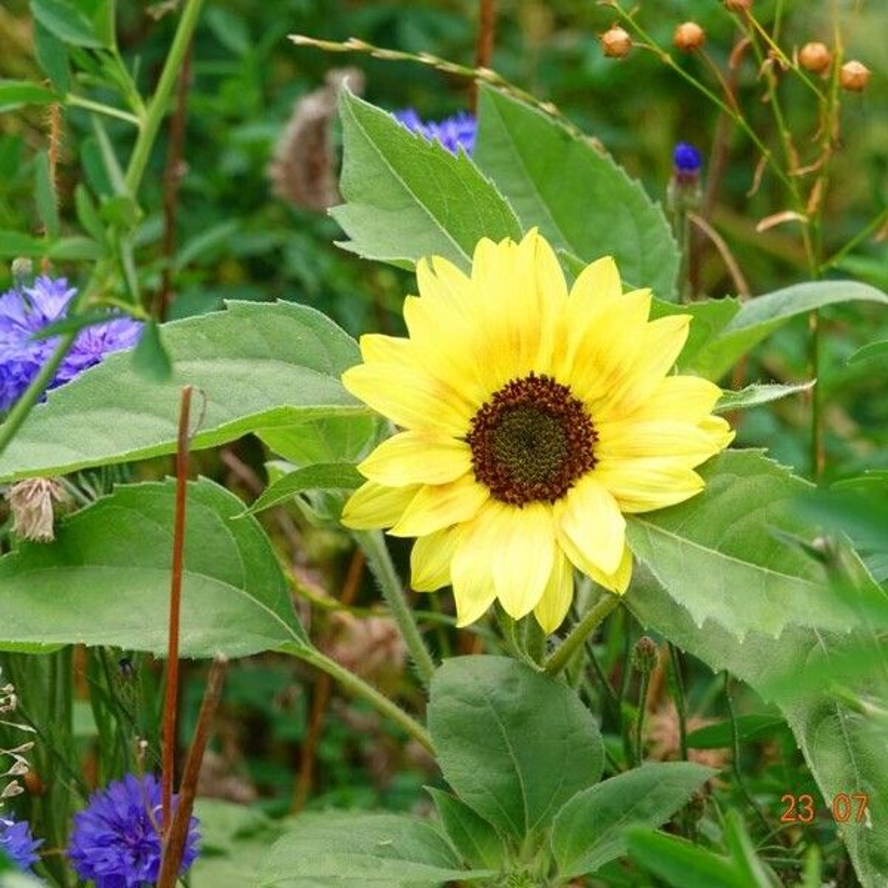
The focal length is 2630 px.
Input: How much jaw opening does the flower disc florets require, in cm? Leave out the unit.
Output: 3.9
Input: Give me the width of the leaf stem at (397, 600), please. Answer in cm. Leave out the unit.
Output: 0.6
Input: How wide is the yellow sunflower at (529, 428) from the gripper's point of view, in cm? Leave out the unit.
Output: 11.3
Input: Compute the depth of the flower disc florets in camera coordinates. Answer in cm. Leave out the unit.
Output: 78.1
Input: gripper aperture needed for the green leaf at (740, 551), in cm? Leave out the unit.
Output: 6.0
Input: What depth does the camera see the green leaf at (740, 551) at, in cm? Leave out the unit.
Output: 74.7
Input: Hey, which is nearer the camera, the thin brown stem at (175, 607) or the pale green leaf at (573, 193)?
Output: thin brown stem
